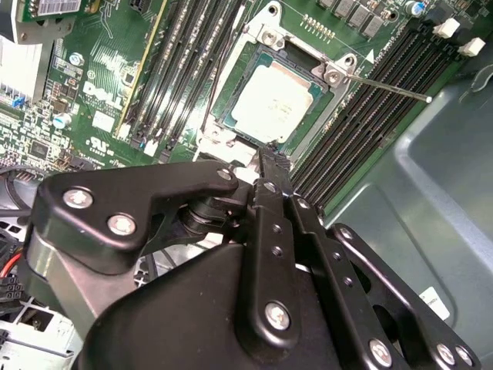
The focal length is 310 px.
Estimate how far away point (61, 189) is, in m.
0.07
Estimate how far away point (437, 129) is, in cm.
19.4
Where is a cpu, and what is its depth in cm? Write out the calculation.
Position in the image: (273, 100)
Opposite edges: (252, 136), (292, 72)
Size in the image = √((292 − 252)² + (136 − 72)²) = 75 px
Physical size ≈ 4.8 cm
Distance from the camera = focal length × physical size ÷ size in the image = 310 × 4.8 ÷ 75 = 19.8 cm
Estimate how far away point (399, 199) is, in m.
0.19
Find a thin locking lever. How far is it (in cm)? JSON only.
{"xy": [384, 87], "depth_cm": 15.0}
